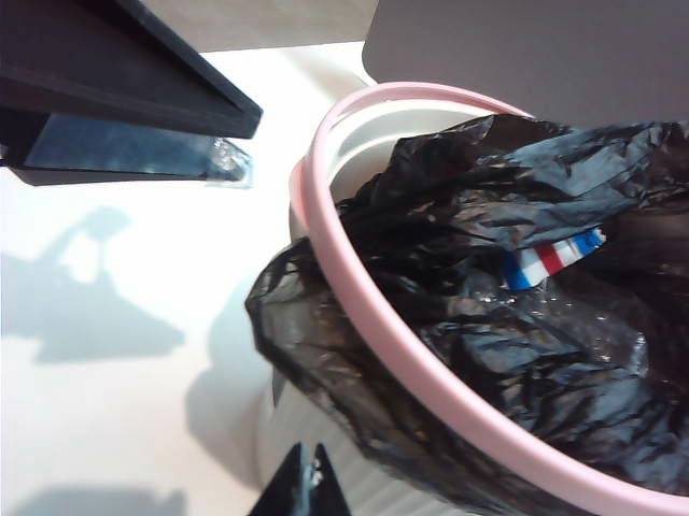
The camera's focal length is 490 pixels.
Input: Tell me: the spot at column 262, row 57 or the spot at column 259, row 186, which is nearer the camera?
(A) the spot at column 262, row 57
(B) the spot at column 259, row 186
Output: (B) the spot at column 259, row 186
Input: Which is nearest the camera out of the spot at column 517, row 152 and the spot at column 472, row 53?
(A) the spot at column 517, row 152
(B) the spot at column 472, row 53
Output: (A) the spot at column 517, row 152
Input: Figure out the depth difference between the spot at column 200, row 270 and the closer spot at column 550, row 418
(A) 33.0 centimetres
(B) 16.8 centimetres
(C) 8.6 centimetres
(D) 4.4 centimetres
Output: (A) 33.0 centimetres
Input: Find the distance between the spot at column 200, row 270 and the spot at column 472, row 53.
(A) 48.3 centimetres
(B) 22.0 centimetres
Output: (A) 48.3 centimetres
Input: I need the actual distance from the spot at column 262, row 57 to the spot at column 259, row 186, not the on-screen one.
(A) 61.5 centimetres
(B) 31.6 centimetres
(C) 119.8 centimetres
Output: (B) 31.6 centimetres
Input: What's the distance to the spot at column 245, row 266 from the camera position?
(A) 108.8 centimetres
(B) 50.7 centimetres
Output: (B) 50.7 centimetres
